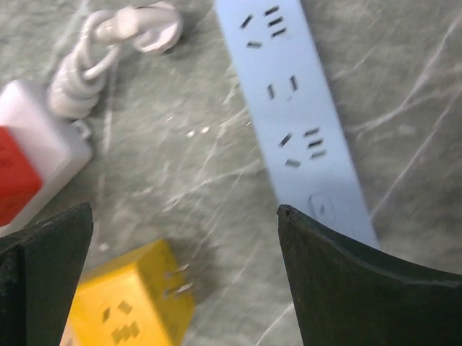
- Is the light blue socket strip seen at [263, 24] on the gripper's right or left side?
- right
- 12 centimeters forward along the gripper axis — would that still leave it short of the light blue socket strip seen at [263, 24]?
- no
